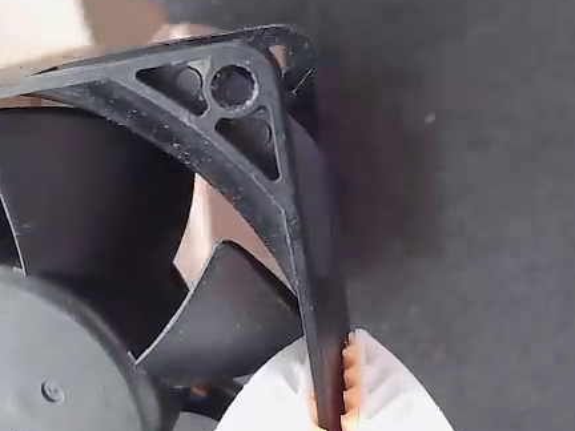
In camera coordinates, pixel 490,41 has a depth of 30.6 cm.
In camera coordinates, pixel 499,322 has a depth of 31.7 cm.
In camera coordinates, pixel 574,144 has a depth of 29.5 cm.
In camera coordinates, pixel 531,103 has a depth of 30.1 cm.
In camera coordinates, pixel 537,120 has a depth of 30.1 cm.
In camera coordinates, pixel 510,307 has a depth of 31.4 cm.
